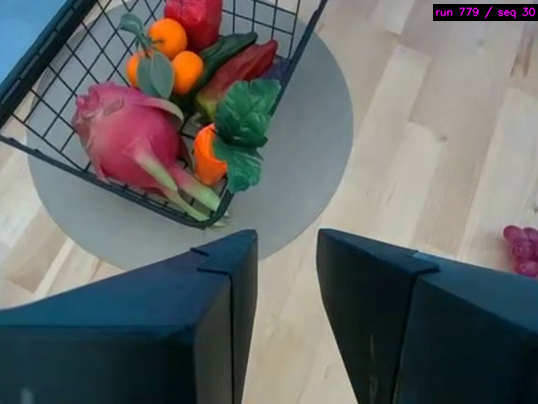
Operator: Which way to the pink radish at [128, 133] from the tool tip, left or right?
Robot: left
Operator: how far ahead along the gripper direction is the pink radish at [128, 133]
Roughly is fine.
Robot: 10 inches
